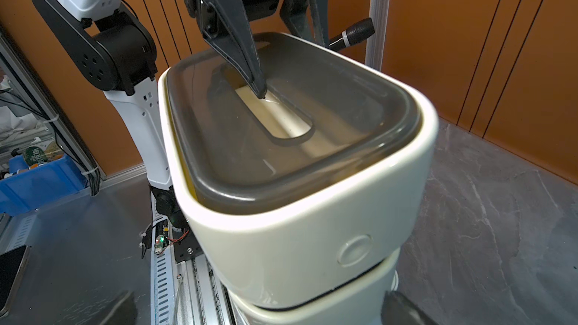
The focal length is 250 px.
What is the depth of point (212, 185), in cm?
8.9
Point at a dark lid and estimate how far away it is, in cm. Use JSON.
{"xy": [261, 156], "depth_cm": 10.2}
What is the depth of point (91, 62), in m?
0.32
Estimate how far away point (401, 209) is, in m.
0.10
